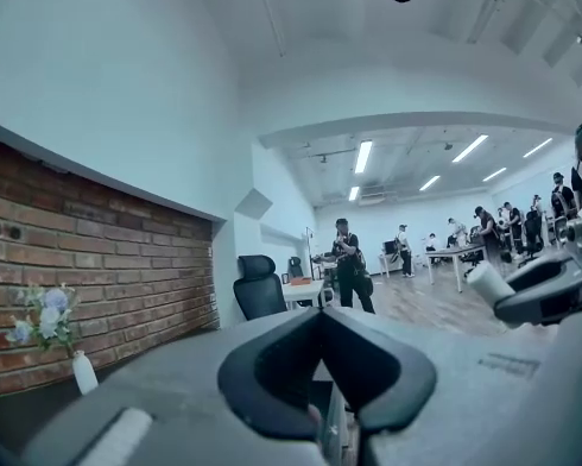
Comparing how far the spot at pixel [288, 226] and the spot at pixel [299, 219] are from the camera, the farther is the spot at pixel [299, 219].
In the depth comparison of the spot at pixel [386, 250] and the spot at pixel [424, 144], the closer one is the spot at pixel [424, 144].
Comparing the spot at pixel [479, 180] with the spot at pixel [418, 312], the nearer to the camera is the spot at pixel [418, 312].
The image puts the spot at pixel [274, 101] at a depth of 4.4 ft.
